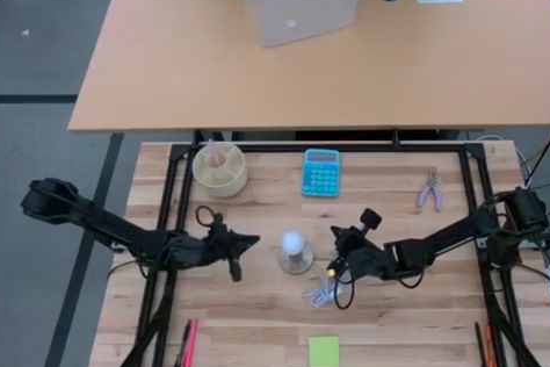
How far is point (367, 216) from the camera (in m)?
0.892
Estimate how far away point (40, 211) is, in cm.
73.4
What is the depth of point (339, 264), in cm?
89.5
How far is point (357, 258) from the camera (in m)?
0.788
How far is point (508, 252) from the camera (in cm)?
87.5
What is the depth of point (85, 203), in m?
0.753
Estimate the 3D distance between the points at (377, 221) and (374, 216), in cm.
2.7
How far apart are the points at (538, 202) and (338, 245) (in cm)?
41.1
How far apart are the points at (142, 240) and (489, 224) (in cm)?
73.1
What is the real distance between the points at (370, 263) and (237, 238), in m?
0.358
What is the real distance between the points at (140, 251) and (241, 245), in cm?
22.9
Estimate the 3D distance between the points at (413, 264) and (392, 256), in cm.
4.7
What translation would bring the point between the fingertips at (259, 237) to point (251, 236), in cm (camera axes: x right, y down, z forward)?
-1.9, -0.4, -1.3
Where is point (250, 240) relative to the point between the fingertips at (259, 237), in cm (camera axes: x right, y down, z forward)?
-2.0, 0.7, -2.2
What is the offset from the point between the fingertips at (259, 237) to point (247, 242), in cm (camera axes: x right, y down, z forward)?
-2.5, 0.9, -2.7
